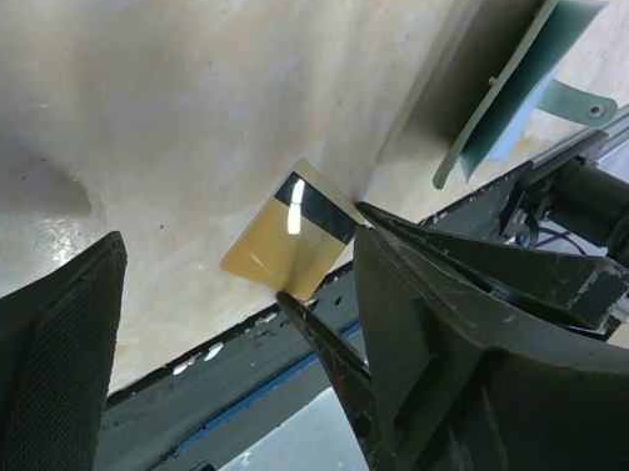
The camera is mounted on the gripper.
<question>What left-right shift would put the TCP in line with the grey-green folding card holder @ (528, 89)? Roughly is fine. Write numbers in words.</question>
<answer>Right: five inches.</answer>
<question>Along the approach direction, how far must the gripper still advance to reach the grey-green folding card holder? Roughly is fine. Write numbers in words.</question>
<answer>Five inches.</answer>
